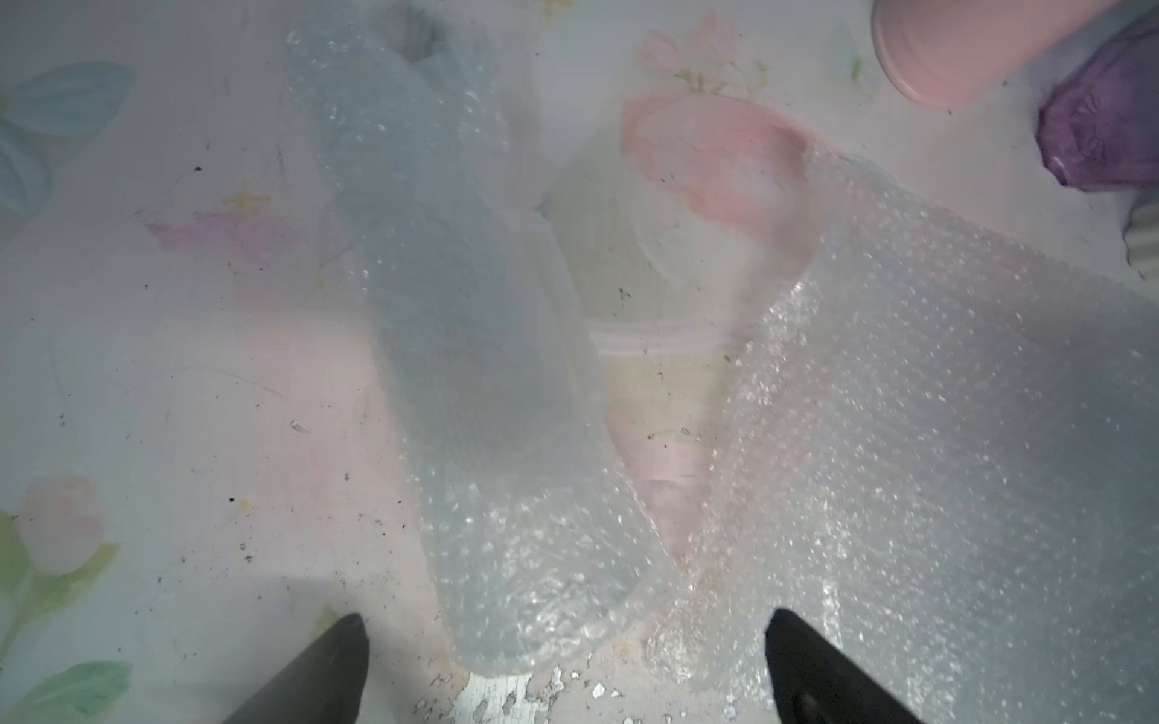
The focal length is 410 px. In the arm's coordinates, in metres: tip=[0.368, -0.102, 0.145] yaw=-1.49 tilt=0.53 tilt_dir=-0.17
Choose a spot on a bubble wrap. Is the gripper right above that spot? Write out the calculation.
Bubble wrap: at (935, 504)
Where the gripper would land: (548, 539)
Offset right in the image: about 0.249 m
Offset up in the image: about -0.014 m, ignoring height (the point only appears above the landing spot because of the viewpoint)
Image right, in the arm's axes = (cos(yaw), sin(yaw)) = (cos(-1.49), sin(-1.49)) = (0.081, -0.997)
Image up, in the arm's axes = (-sin(yaw), cos(yaw)) = (0.997, 0.081)
Move = offset right * image right + offset up * image up = 0.249 * (0.081, -0.997) + (-0.014) * (0.997, 0.081) = (0.006, -0.249) m
New position = tip + move = (0.368, -0.102) + (0.006, -0.249) = (0.374, -0.351) m
Length of the move = sqrt(0.006^2 + (-0.249)^2) = 0.249 m
Lined up (within 0.02 m)? 0.249 >= 0.02, so no
